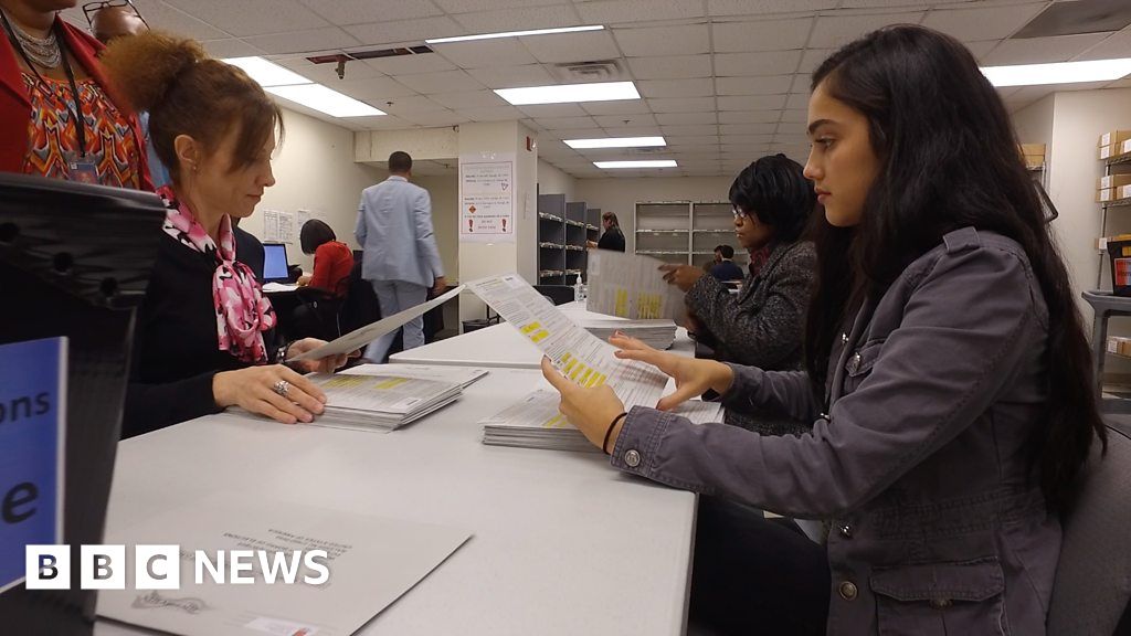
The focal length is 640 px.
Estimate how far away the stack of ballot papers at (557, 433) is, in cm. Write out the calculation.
Edge pixels: (509, 406), (722, 421)
Real span ≈ 29.6 cm
Span in pixels = √((722 − 509)² + (421 − 406)²) = 214 px
Depth = focal length × real span ÷ span in pixels = 640 × 29.6 ÷ 214 = 88.5 cm
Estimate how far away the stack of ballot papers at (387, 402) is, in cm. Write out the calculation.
Edge pixels: (310, 378), (463, 388)
Real span ≈ 25.2 cm
Span in pixels = √((463 − 310)² + (388 − 378)²) = 153 px
Depth = focal length × real span ÷ span in pixels = 640 × 25.2 ÷ 153 = 105.4 cm
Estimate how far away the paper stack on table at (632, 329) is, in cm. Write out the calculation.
Edge pixels: (583, 326), (677, 330)
Real span ≈ 26.9 cm
Span in pixels = √((677 − 583)² + (330 − 326)²) = 94 px
Depth = focal length × real span ÷ span in pixels = 640 × 26.9 ÷ 94 = 183.1 cm
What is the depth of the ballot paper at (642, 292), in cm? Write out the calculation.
Edge pixels: (586, 280), (684, 293)
Real span ≈ 28.1 cm
Span in pixels = √((684 − 586)² + (293 − 280)²) = 99 px
Depth = focal length × real span ÷ span in pixels = 640 × 28.1 ÷ 99 = 181.7 cm
